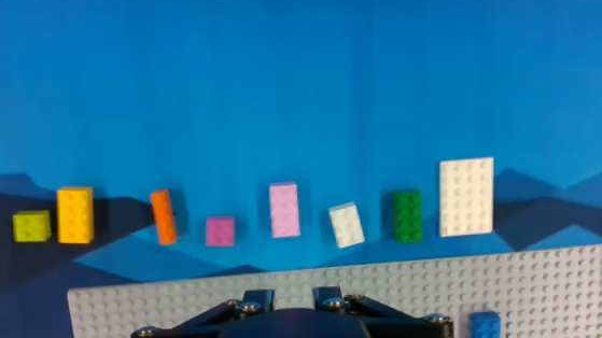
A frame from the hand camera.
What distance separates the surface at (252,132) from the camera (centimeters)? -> Close to 28.6 cm.
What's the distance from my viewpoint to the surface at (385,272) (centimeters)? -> I'd say 30.9 cm.
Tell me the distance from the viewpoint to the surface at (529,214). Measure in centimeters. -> The surface at (529,214) sits about 31.2 cm away.
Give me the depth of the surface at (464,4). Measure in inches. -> The depth is 11.2 in.
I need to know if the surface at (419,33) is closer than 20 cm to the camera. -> no
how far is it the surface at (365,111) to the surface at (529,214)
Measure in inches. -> Roughly 5.0 in in a straight line.
